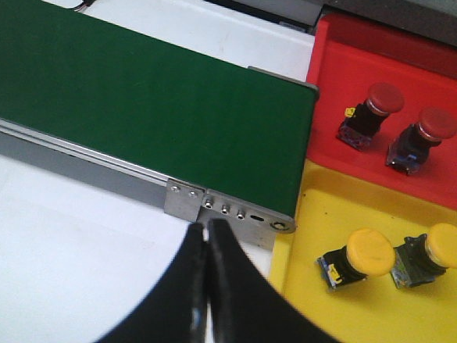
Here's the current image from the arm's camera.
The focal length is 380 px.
If the yellow button near (x=369, y=251) must end up exactly halfway across the photo, which way does it travel, right or left? Return JSON.
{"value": "left"}
In the picture, is moving to the yellow button near (x=369, y=251) from the centre a move away from or towards the right edge? Return JSON.
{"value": "towards"}
If only the left half of the picture were kept, would the part of the yellow tray near (x=369, y=311) be cropped out? Return JSON.
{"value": "yes"}
